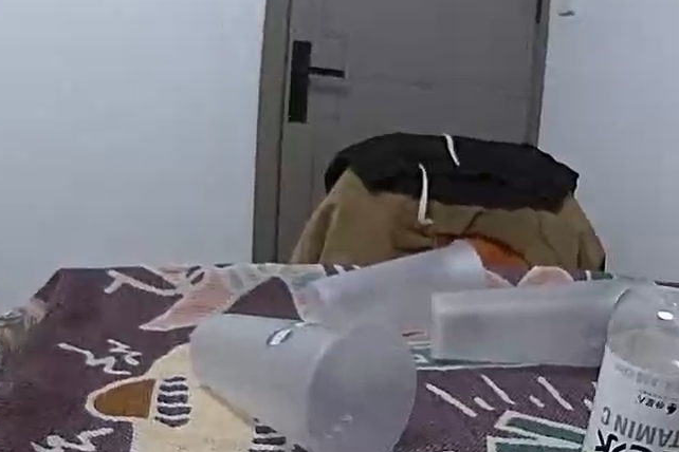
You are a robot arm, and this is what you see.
the frosted plastic cup located at (336, 389) - width: 67 mm
